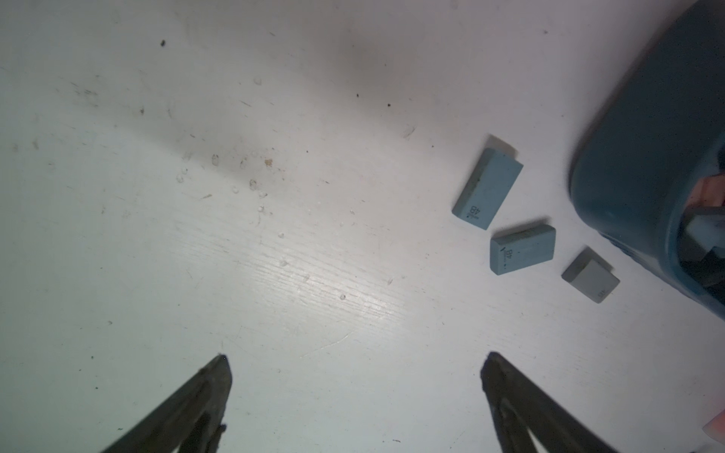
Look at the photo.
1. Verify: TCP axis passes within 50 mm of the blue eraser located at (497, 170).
No.
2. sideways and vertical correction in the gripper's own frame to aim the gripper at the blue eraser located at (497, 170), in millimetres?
85 mm to the right, 44 mm up.
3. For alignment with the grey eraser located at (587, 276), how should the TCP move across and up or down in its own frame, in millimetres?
181 mm to the right, 38 mm down.
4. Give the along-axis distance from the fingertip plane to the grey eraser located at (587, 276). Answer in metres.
About 0.099 m.
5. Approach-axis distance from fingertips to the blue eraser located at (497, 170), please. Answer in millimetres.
About 91 mm.
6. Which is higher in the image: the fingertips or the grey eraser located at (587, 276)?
The grey eraser located at (587, 276).
